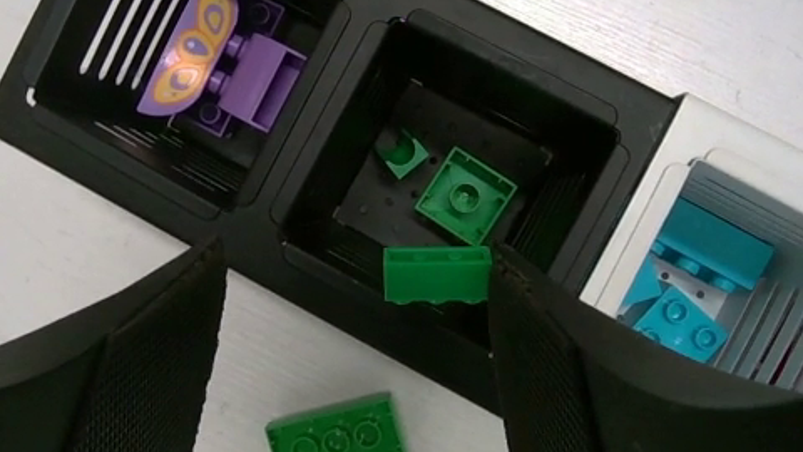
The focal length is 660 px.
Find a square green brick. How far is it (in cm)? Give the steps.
Location: (469, 196)
Opposite edges: (435, 177), (497, 217)
Size in pixels = √((497 − 435)² + (217 − 177)²) = 74 px
True size ≈ 3.2 cm
Distance = focal length × true size / size in pixels = 660 × 3.2 / 74 = 28.5 cm
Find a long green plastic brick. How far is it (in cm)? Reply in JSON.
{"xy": [353, 436], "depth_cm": 31.6}
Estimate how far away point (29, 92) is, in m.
0.20
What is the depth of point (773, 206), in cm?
19.5
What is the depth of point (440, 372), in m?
0.19
